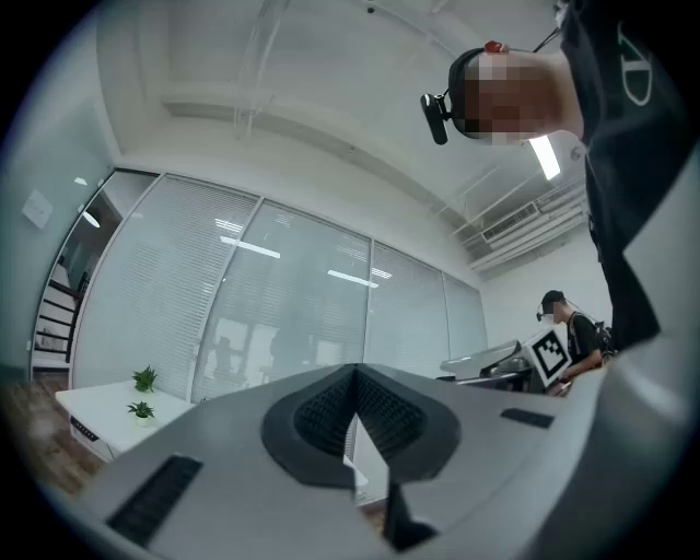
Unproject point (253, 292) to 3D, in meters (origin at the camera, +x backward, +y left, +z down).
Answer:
(-1.006, 0.657, 0.081)

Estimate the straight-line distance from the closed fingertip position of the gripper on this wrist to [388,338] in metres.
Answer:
1.314

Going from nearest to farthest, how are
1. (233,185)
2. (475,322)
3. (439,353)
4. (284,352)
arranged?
(284,352), (233,185), (439,353), (475,322)

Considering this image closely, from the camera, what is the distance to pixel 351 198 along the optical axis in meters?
1.755

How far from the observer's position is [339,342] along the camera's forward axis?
3.722ft

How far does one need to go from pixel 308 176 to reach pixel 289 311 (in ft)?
4.788

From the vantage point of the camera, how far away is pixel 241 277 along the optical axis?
1.002m

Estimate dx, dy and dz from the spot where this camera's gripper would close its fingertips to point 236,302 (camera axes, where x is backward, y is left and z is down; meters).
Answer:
(-0.827, 0.749, 0.089)

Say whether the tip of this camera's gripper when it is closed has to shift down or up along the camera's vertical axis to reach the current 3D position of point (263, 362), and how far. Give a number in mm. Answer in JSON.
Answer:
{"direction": "down", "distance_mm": 451}

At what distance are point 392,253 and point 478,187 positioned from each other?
1.711 m

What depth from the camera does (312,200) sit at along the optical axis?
59.24 inches

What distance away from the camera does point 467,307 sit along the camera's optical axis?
78.79 inches

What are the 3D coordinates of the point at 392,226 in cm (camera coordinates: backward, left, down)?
(-186.8, -47.8, -63.5)

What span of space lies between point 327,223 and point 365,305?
0.827m

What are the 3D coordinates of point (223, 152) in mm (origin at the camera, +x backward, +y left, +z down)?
(-1250, 1390, -1394)

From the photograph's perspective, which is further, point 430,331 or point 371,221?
point 371,221

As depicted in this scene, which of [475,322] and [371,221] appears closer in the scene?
[371,221]

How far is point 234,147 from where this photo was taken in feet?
4.378

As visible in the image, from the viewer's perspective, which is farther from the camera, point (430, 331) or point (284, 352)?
point (430, 331)

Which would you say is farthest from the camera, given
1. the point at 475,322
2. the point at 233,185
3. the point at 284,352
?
the point at 475,322

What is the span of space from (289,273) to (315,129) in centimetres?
193.2

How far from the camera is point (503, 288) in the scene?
7.079 feet

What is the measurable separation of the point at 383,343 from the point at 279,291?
0.894 meters

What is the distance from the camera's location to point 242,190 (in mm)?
1203

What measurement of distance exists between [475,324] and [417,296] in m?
1.199

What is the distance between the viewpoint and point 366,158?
1.909m

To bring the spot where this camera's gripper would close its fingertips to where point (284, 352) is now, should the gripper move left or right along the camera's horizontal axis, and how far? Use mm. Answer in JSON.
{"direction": "left", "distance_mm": 432}
